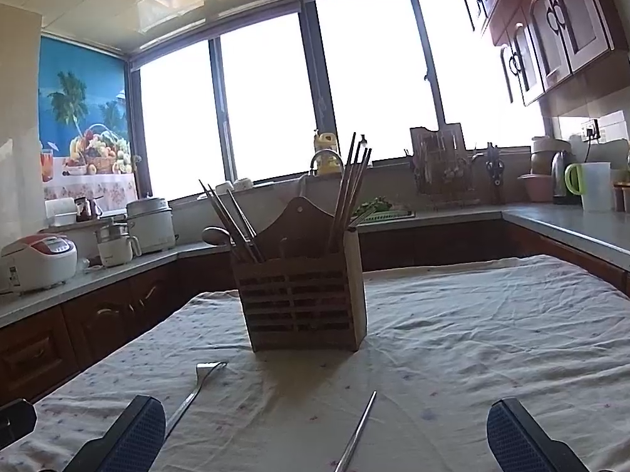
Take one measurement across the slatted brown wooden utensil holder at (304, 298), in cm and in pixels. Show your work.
Physical size ≈ 15.4 cm
Edges: (236, 281), (361, 270)
Apparent size = √((361 − 236)² + (281 − 270)²) = 125 px
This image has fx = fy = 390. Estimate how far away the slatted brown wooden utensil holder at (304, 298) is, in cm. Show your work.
Depth = focal length × physical size ÷ apparent size = 390 × 15.4 ÷ 125 = 48.0 cm
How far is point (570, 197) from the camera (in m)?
1.297
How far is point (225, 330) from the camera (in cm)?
59.1
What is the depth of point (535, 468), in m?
0.074
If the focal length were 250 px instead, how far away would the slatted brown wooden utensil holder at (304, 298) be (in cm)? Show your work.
Depth = focal length × physical size ÷ apparent size = 250 × 15.4 ÷ 125 = 30.8 cm
